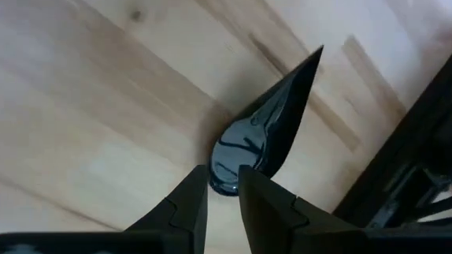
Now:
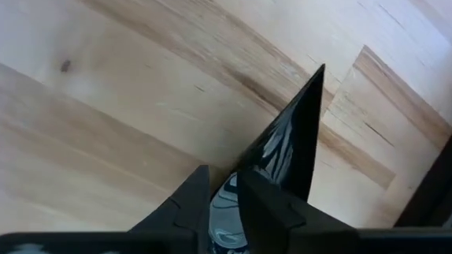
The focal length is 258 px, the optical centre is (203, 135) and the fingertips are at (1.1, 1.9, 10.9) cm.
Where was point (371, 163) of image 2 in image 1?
[344, 128]
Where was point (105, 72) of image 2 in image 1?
[164, 25]
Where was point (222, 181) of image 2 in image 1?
[229, 124]
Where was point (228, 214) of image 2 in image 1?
[231, 153]
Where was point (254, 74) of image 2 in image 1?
[268, 43]
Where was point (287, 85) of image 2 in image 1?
[291, 56]
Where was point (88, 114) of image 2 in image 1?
[145, 55]
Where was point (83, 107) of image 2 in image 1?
[143, 49]
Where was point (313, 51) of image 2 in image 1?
[315, 32]
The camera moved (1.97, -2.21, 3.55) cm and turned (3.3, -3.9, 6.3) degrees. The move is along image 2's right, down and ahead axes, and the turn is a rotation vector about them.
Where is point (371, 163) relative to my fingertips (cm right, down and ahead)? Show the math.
Same point in image 1: (344, 128)
Lens distortion: small
With the camera's turn undone = (344, 128) rotated by (-3.3, 3.9, -6.3) degrees = (367, 126)
Disparity in y = 126 − 163 = -37 px
Pixels from centre = 126 − 135 = -9 px
Depth = (focal length × move down − pixels from centre × move ahead) ÷ disparity = (258 × (-2.21) − (-9) × 3.55) ÷ (-37) = (-570.18 − (-31.95)) ÷ (-37) = -538.23 ÷ (-37) = 14.5 cm
Right of the camera = (x − centre x) × depth ÷ focal length = (371 − 203) × 14.5 ÷ 258 = 9.4 cm
Down from the camera = (y − centre y) × depth ÷ focal length = (163 − 135) × 14.5 ÷ 258 = 1.6 cm
Offset = (right, down, depth) − fingertips = (9.4, 1.6, 14.5) − (1.1, 1.9, 10.9) = (8.3, -0.3, 3.6) cm
Between the fingers? no
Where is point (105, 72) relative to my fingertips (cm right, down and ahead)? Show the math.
Same point in image 1: (164, 25)
Lens distortion: small
With the camera's turn undone = (164, 25) rotated by (-3.3, 3.9, -6.3) degrees = (172, 47)
Disparity in x = 172 − 105 = 67 px
Pixels from centre = 172 − 203 = -31 px
Depth = (focal length × move right − pixels from centre × move ahead) ÷ disparity = (258 × 1.97 − (-31) × 3.55) ÷ 67 = (508.26 − (-110.05)) ÷ 67 = 618.31 ÷ 67 = 9.2 cm
Right of the camera = (x − centre x) × depth ÷ focal length = (105 − 203) × 9.2 ÷ 258 = -3.5 cm
Down from the camera = (y − centre y) × depth ÷ focal length = (72 − 135) × 9.2 ÷ 258 = -2.2 cm
Offset = (right, down, depth) − fingertips = (-3.5, -2.2, 9.2) − (1.1, 1.9, 10.9) = (-4.6, -4.1, -1.7) cm
Between the fingers? no
